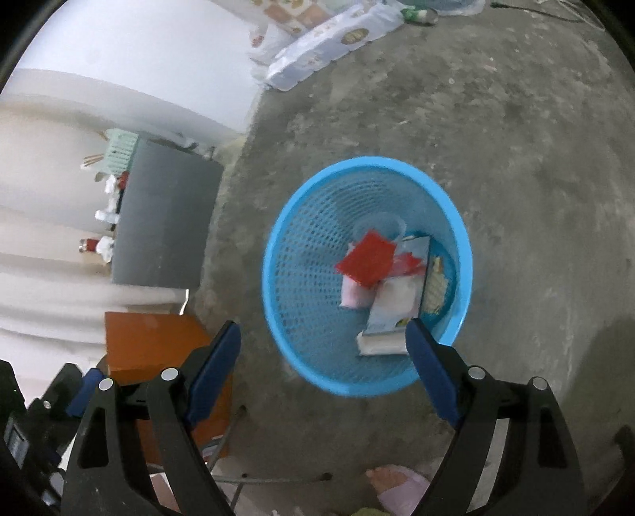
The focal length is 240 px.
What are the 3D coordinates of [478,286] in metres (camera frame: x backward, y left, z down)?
(-0.328, -0.242, 0.038)

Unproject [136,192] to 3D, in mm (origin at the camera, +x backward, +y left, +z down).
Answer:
(-685, 693, -259)

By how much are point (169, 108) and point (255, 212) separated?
573mm

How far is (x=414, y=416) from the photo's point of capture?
14.08 inches

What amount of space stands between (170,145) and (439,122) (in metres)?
1.003

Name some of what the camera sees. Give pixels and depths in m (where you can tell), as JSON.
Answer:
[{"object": "pink pack", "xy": [354, 296], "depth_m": 0.384}, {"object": "white box", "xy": [391, 314]}, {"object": "clear cup", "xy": [383, 226]}]

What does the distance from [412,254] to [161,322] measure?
0.878 metres

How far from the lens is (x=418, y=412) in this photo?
1.162ft

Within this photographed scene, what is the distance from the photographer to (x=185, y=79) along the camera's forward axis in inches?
24.66

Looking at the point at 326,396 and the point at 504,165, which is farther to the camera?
the point at 326,396

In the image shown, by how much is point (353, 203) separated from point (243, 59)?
978mm

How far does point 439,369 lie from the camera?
7.5 cm

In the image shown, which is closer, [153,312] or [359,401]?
[359,401]

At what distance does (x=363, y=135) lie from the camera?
1.652ft

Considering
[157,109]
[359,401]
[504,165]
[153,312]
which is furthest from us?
[153,312]

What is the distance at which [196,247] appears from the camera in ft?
2.999

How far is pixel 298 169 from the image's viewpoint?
2.061ft

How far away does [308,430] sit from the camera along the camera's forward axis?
19.70 inches
